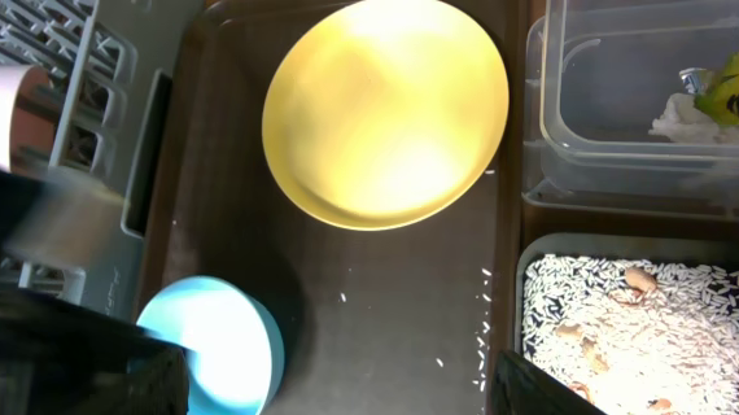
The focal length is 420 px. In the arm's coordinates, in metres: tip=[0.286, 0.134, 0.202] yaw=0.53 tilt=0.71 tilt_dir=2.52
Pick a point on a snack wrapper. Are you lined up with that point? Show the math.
Snack wrapper: at (731, 88)
Spot straight below the gripper: (437, 342)
Gap right in the picture ≈ 0.161 m
Gap up in the picture ≈ 0.132 m
Picture right, in the arm's axes = (cos(yaw), sin(yaw)) = (cos(0.53), sin(0.53)) = (0.863, 0.506)
Picture up, in the arm's axes = (-sin(yaw), cos(yaw)) = (-0.506, 0.863)
Move = gap right * picture right + gap up * picture up = 0.161 * (0.863, 0.506) + 0.132 * (-0.506, 0.863) = (0.072, 0.195) m
Goal = tip + move = (0.286, 0.134) + (0.072, 0.195) = (0.358, 0.329) m
Distance to move = sqrt(0.072^2 + 0.195^2) = 0.208 m
Lined up (within 0.02 m)? 0.208 >= 0.02, so no
